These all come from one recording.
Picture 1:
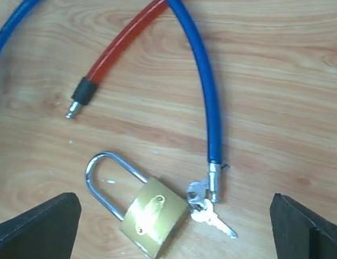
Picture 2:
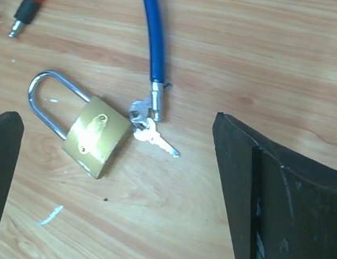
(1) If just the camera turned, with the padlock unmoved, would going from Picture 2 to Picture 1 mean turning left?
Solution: yes
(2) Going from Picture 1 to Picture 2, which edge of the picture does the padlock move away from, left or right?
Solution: right
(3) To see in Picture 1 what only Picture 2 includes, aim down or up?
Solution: down
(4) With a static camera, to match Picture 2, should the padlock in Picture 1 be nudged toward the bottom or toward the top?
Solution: toward the top
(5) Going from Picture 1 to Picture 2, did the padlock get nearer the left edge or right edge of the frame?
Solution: left edge
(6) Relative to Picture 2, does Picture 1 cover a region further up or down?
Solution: up
